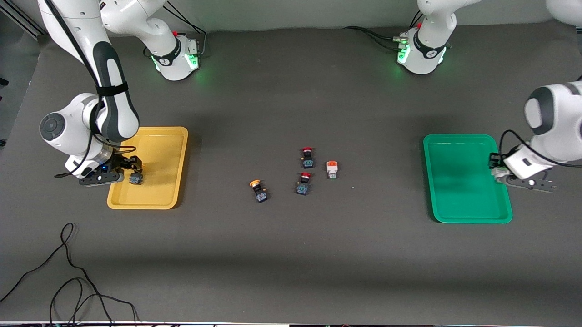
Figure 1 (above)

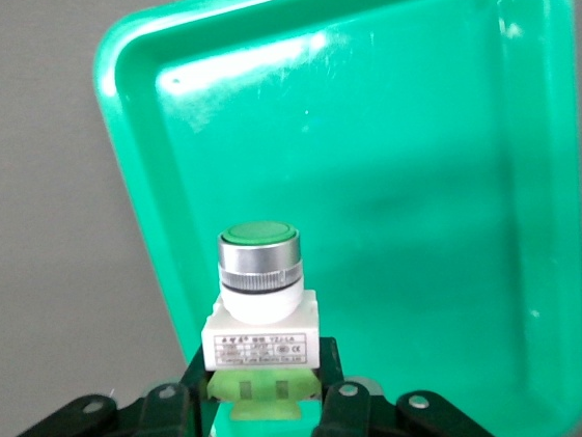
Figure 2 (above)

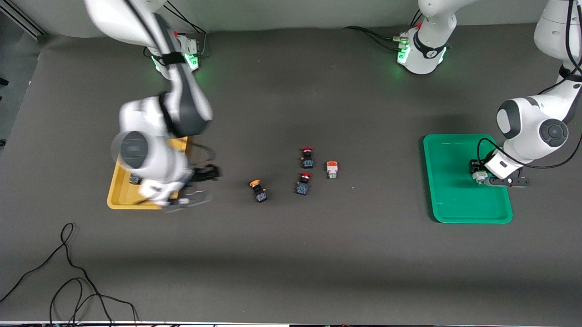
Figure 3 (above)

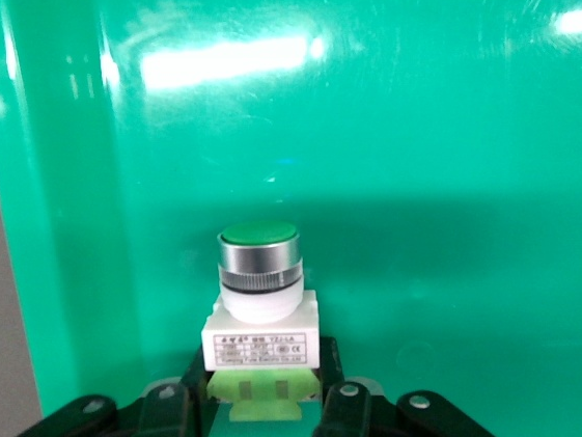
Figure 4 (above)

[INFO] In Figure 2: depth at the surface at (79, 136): 27 cm
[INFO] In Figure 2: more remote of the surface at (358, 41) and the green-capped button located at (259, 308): the surface at (358, 41)
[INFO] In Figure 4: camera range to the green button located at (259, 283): 12 cm
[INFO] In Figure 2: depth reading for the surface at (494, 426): 29 cm
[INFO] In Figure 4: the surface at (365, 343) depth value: 16 cm
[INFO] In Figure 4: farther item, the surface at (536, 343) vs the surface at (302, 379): the surface at (536, 343)
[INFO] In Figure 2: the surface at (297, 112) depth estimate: 26 cm
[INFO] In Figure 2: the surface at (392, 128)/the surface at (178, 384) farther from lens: the surface at (392, 128)
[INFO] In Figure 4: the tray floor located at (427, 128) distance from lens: 14 cm
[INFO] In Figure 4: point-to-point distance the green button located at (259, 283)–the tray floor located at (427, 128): 8 cm
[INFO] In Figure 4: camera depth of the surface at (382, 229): 15 cm
